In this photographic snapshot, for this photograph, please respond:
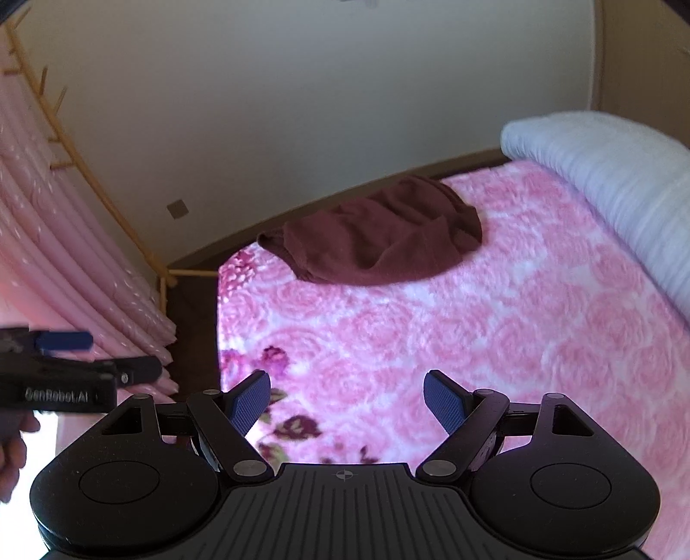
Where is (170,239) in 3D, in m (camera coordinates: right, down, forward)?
(-0.839, -0.287, 1.337)

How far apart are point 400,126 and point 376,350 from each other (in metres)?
1.17

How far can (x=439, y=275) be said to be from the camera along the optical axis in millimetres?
517

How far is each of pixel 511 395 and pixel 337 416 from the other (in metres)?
0.24

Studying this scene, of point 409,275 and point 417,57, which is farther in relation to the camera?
point 417,57

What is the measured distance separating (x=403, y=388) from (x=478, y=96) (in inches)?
56.77

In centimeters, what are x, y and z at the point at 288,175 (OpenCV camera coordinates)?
(-26.0, -53.9, 130.2)

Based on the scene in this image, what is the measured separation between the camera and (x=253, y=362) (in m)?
0.48

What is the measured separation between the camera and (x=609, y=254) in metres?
0.47

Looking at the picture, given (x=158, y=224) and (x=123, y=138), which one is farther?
(x=158, y=224)

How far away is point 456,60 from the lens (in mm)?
1057

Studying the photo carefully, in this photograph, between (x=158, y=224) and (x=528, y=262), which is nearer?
(x=528, y=262)

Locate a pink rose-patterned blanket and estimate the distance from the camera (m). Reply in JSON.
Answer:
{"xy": [474, 327], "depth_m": 0.453}

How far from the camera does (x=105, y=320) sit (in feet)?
2.41

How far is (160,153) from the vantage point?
103.0 cm

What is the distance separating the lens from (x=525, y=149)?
0.65 m

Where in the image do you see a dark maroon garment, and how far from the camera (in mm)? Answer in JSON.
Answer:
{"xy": [380, 241], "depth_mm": 541}

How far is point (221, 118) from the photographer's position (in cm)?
102.3

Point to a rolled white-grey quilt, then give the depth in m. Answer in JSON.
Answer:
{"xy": [612, 181], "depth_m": 0.454}

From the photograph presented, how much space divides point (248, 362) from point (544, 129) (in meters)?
0.82
